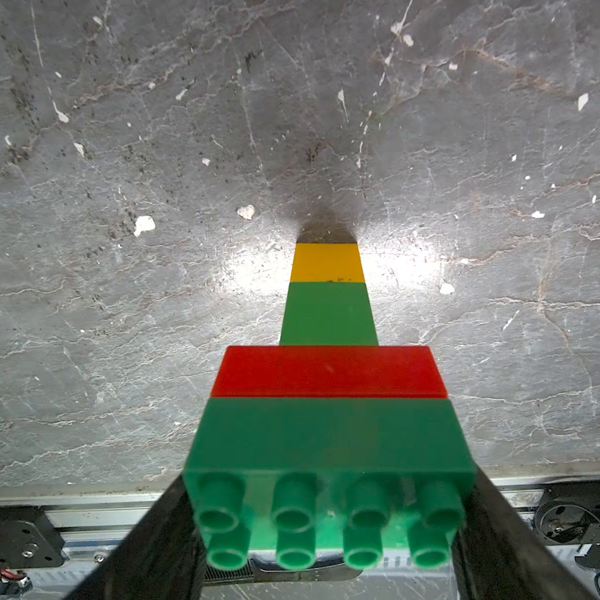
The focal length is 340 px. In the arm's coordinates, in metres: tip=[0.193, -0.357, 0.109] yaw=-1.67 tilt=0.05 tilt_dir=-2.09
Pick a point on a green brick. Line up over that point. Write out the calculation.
Green brick: at (327, 317)
Going straight down, the gripper lands at: (332, 477)
Gap right in the image ≈ 0.001 m
Gap up in the image ≈ 0.022 m
Image right, in the arm's axes = (cos(yaw), sin(yaw)) = (cos(-1.67), sin(-1.67)) = (-0.099, -0.995)
Image up, in the arm's axes = (-sin(yaw), cos(yaw)) = (0.995, -0.099)
Move = gap right × image right + gap up × image up = 0.001 × (-0.099, -0.995) + 0.022 × (0.995, -0.099) = (0.022, -0.003) m
New position = tip + move = (0.193, -0.357) + (0.022, -0.003) = (0.215, -0.360) m
Distance to move = √(0.022² + (-0.003)²) = 0.022 m
Lined up to begin with (within 0.02 m)? 0.022 ≥ 0.02, so no
